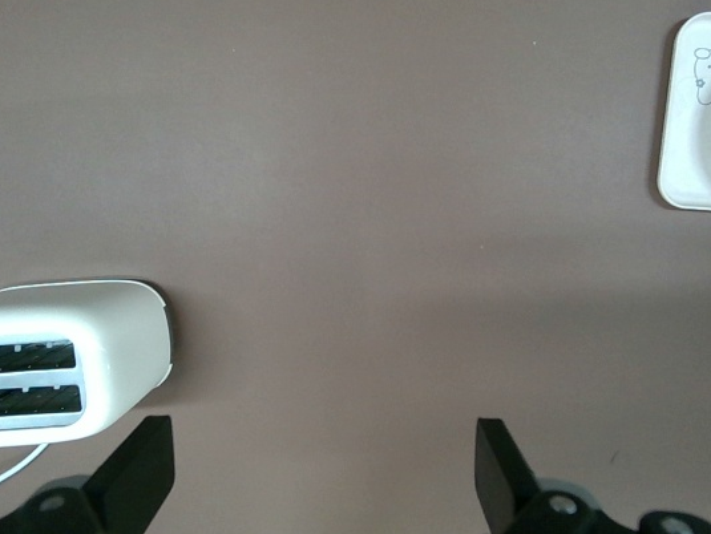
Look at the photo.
- What's the camera depth reading for point (206, 278), in m?
- about 0.614 m
- Give a pixel on the counter, and its distance along the optical axis in m.
- (352, 168), 0.599 m
- What's the as-the-crow-flies distance from point (431, 263) to point (41, 157), in m?
- about 0.474 m
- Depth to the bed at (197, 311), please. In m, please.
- not in this picture
